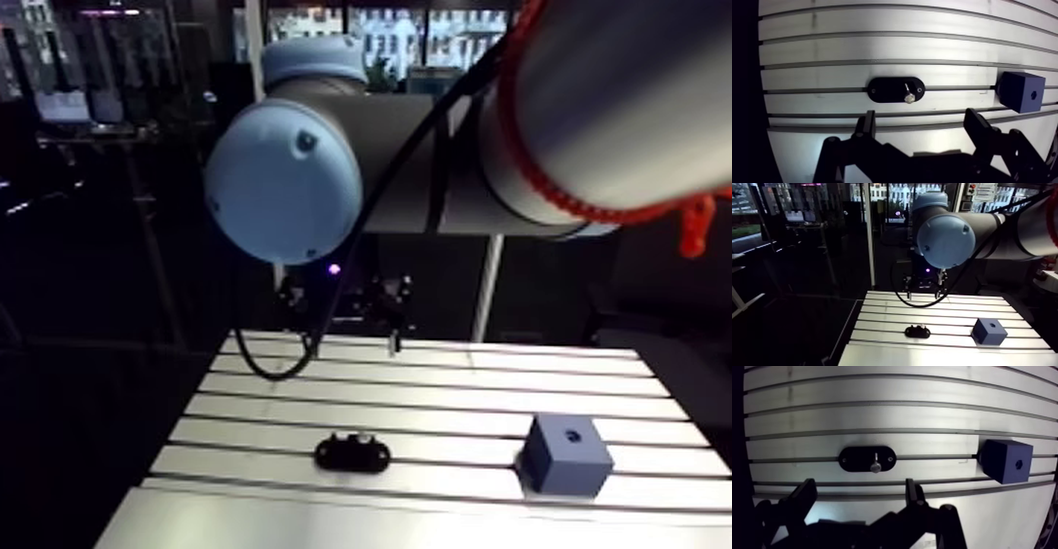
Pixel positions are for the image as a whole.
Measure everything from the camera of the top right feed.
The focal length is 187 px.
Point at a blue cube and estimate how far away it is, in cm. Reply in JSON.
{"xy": [1018, 91], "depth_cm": 30.5}
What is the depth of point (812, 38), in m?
0.307
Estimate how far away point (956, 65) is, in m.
0.340
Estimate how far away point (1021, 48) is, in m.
0.342
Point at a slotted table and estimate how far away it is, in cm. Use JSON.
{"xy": [877, 48], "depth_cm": 31.9}
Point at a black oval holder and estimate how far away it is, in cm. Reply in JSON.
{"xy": [895, 90], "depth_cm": 32.9}
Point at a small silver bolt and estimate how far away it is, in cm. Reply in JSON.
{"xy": [908, 95], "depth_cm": 29.3}
